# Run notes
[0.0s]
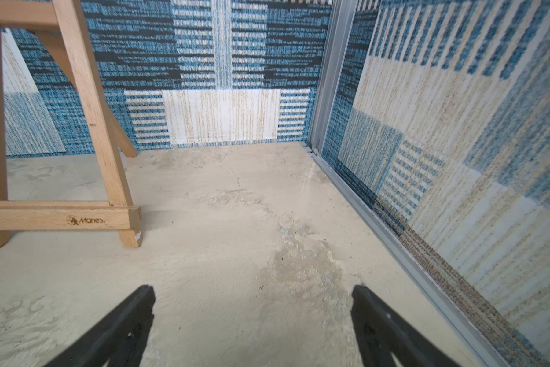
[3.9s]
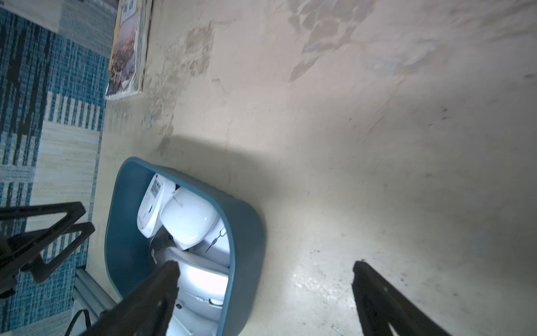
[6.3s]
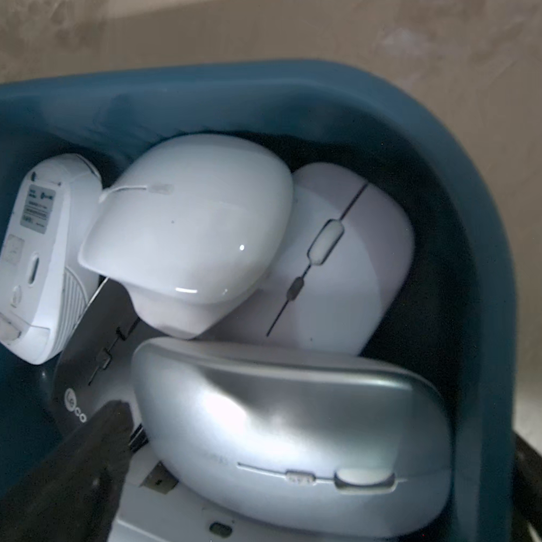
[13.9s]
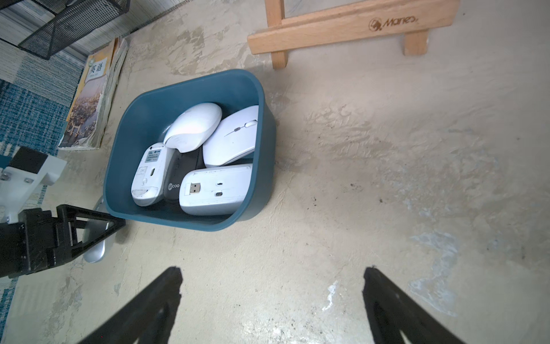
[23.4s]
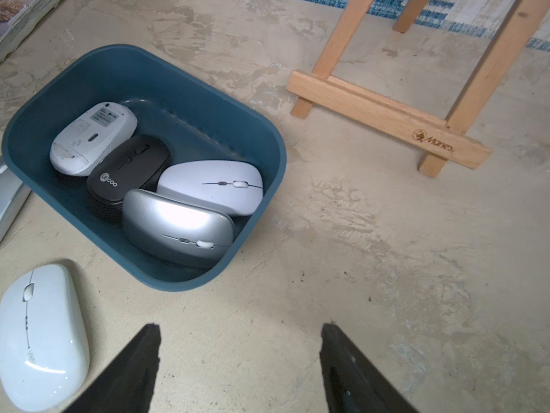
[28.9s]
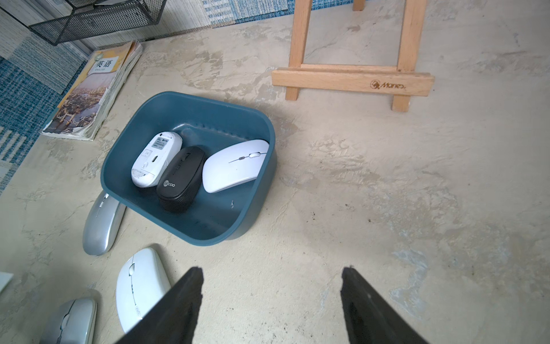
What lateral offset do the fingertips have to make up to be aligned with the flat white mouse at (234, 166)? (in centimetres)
5.4 to the left
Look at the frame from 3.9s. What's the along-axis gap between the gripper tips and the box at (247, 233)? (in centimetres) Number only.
6.5
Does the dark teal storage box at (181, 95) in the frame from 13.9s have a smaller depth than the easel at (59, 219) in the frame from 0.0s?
no
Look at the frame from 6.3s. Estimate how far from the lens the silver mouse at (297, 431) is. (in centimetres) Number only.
9.6
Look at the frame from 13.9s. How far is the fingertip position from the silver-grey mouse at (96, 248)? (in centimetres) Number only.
33.3
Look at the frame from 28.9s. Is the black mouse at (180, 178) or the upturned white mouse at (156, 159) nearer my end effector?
black mouse
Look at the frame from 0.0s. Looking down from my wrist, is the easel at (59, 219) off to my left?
yes
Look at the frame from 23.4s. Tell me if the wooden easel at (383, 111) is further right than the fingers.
yes
